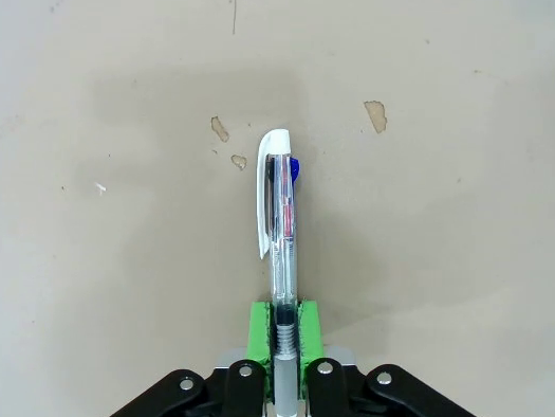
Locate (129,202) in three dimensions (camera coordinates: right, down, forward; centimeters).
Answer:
(-5.8, -0.3, 14.4)

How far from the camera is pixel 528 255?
0.150 m

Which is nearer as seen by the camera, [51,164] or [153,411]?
[153,411]

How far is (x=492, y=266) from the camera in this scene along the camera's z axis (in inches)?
5.95

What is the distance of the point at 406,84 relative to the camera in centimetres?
13.2

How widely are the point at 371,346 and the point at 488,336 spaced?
0.202 feet

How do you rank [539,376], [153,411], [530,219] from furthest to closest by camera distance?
[539,376] → [530,219] → [153,411]

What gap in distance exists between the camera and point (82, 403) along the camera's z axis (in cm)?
17.3

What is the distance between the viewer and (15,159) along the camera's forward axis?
0.138 meters

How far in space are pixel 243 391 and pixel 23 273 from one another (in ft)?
0.415

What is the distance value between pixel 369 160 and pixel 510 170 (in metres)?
0.063

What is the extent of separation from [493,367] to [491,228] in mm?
80

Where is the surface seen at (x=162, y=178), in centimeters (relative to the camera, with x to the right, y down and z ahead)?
(-4.4, -1.2, 14.1)

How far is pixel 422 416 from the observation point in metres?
0.084

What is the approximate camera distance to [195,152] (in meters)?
0.139

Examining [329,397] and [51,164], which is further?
[51,164]

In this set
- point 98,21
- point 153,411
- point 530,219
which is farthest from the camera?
point 530,219

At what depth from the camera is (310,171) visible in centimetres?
14.1

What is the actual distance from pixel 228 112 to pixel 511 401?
0.216 m

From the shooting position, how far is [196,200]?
0.144 meters

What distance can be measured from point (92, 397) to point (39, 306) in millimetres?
58

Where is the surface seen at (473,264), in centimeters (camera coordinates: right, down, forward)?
(8.5, 2.3, 15.1)

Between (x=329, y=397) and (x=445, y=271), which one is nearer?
(x=329, y=397)
